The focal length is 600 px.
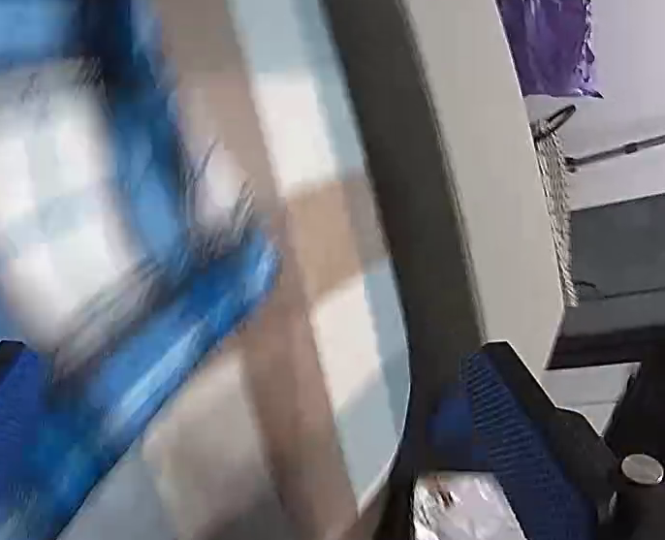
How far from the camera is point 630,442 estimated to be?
15.3 centimetres

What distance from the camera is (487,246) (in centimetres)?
37.6

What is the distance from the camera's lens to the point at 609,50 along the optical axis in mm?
1102

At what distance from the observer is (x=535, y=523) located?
86 mm

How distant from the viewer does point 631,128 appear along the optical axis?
1.126 meters

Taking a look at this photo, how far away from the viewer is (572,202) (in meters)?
1.228
